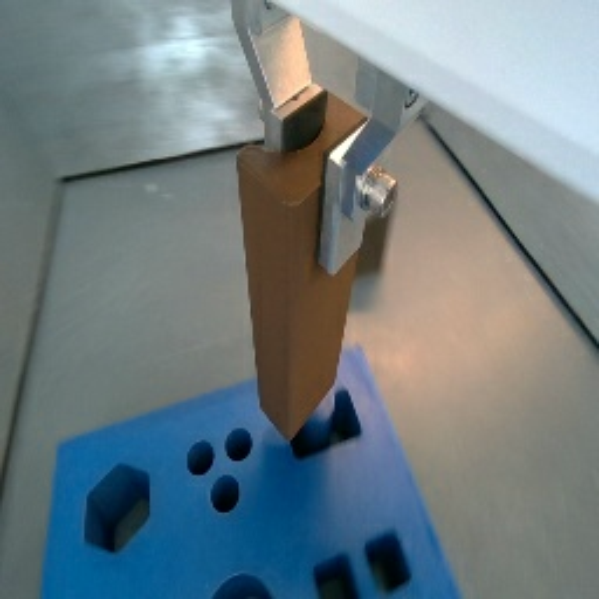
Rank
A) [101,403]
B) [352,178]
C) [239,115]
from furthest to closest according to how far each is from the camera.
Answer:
[239,115], [101,403], [352,178]

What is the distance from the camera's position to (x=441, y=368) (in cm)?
34.3

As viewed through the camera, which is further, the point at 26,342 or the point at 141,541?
the point at 26,342

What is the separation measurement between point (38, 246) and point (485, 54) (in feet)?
1.584

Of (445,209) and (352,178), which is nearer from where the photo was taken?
(352,178)

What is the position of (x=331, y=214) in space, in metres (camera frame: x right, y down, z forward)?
(0.013, -0.022, 0.124)

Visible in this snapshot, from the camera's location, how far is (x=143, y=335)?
1.187 ft

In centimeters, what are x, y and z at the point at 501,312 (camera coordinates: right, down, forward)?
(21.7, 0.8, 37.7)

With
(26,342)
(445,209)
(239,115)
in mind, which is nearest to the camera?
(26,342)

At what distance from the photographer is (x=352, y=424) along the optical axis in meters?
0.278

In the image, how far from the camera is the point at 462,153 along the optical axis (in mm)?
510

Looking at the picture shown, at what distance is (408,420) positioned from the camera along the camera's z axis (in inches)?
12.45

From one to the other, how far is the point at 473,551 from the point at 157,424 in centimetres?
23.8

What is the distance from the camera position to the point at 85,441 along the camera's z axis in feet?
0.832

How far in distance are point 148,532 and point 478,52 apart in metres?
0.244

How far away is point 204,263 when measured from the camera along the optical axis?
415 millimetres

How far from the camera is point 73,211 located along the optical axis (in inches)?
18.26

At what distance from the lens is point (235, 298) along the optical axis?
0.388m

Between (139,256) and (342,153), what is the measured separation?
14.22 inches

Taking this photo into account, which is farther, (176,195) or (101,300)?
(176,195)

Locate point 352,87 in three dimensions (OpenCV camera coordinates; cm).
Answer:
(9.1, -24.5, 55.7)

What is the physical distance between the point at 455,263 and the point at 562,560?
9.09 inches

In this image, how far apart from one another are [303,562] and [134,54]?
48.9cm
